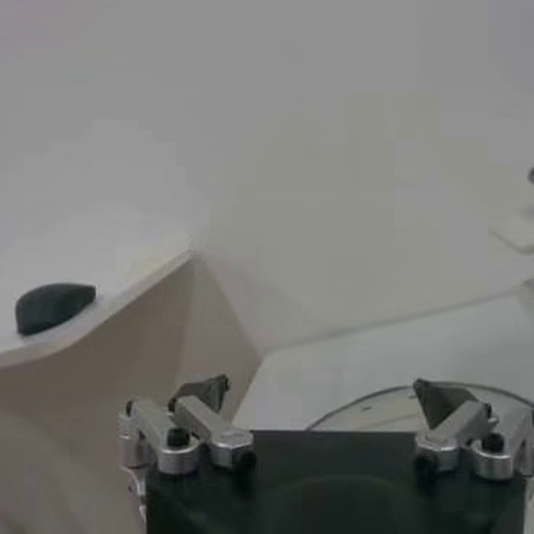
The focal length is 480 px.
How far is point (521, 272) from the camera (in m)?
0.692
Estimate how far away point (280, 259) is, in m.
0.758
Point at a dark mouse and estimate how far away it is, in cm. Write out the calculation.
Position in the image: (51, 302)
Endpoints: (16, 318), (94, 287)
Size in the image = sqrt((94 - 16)^2 + (318 - 287)^2) = 84 px
Physical size ≈ 9.1 cm
Depth = focal length * physical size / size in the image = 480 * 9.1 / 84 = 52.0 cm
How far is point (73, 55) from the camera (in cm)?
71.3
